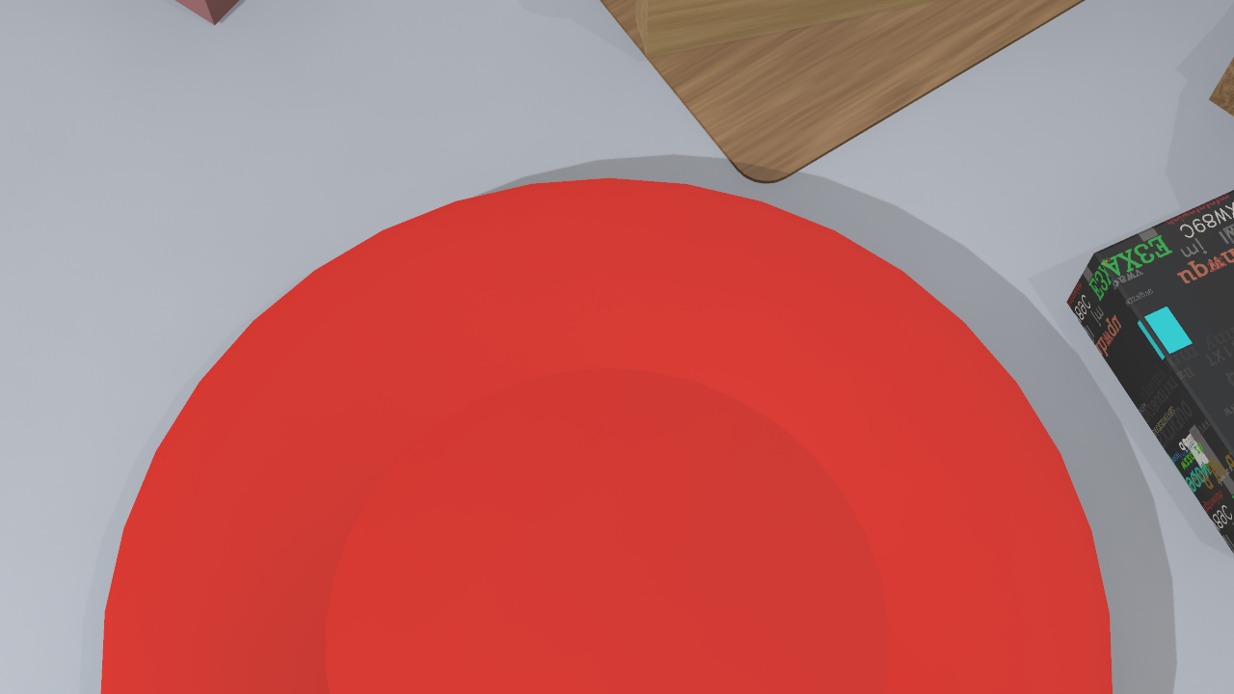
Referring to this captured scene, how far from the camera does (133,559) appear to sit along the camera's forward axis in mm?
406

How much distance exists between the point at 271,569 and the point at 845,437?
0.500 feet

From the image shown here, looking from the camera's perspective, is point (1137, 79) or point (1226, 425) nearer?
point (1226, 425)

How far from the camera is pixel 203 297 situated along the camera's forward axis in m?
0.454

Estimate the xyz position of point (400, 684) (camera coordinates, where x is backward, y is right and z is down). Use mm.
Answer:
(-405, -54, 84)

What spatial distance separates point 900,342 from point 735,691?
10.3cm

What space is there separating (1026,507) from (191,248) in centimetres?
24.0

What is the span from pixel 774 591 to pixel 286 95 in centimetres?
20.6

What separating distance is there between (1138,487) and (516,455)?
0.541ft

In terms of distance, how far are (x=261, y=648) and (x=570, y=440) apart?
9.5cm

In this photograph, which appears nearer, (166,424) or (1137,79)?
(166,424)

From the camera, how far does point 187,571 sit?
408 mm

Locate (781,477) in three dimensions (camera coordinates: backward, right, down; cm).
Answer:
(-42.7, 4.3, 3.4)

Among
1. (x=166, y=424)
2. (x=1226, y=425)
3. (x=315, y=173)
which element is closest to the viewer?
(x=1226, y=425)

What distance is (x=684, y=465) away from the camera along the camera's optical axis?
1.407 ft

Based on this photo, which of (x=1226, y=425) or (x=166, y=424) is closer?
(x=1226, y=425)

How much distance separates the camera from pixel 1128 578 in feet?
1.377

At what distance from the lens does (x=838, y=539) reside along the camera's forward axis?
42.0 cm

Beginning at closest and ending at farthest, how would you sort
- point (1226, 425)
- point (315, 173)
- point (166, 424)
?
point (1226, 425) → point (166, 424) → point (315, 173)

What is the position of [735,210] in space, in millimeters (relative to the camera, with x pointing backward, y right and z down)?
(-447, 33, -38)

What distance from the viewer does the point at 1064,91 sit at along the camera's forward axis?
1.581ft

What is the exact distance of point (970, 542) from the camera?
41.2 centimetres

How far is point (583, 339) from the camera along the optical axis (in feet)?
1.448
